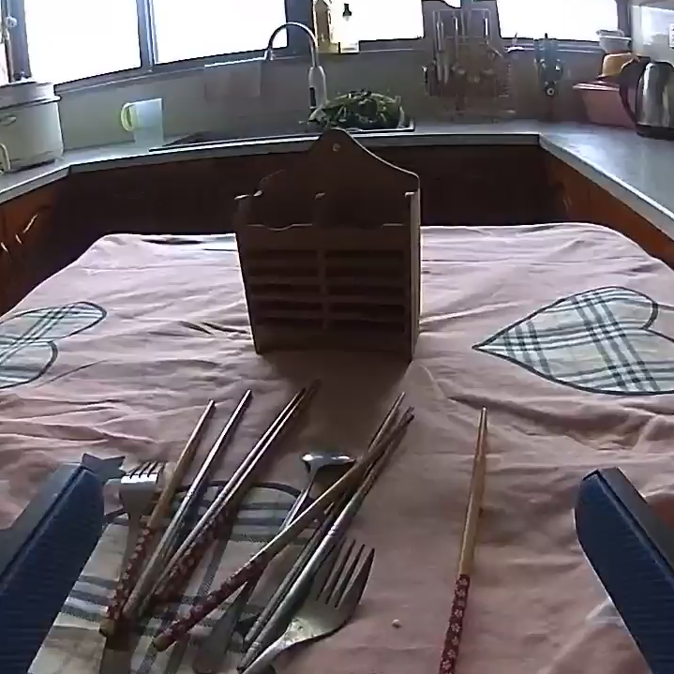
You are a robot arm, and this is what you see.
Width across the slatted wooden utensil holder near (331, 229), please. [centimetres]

roughly 15.0 centimetres

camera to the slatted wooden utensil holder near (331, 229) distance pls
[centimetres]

45.3 centimetres, roughly.

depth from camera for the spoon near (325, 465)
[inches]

Roughly 13.8 inches.

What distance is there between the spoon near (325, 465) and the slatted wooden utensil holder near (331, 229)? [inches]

Approximately 7.5 inches.

